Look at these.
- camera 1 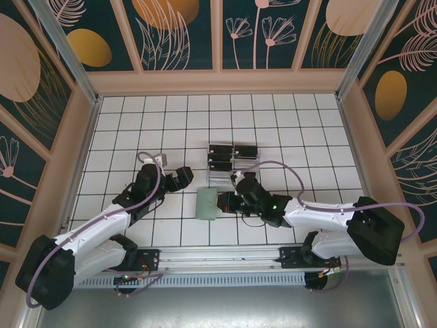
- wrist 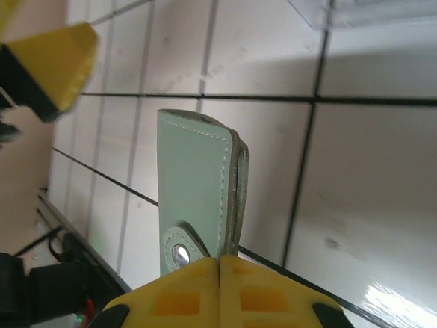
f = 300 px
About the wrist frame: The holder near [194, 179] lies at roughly 4 inches from the camera.
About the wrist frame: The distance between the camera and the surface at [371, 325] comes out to 5 inches.
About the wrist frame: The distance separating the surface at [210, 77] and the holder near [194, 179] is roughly 6 inches.
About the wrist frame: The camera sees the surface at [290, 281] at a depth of 3 inches.
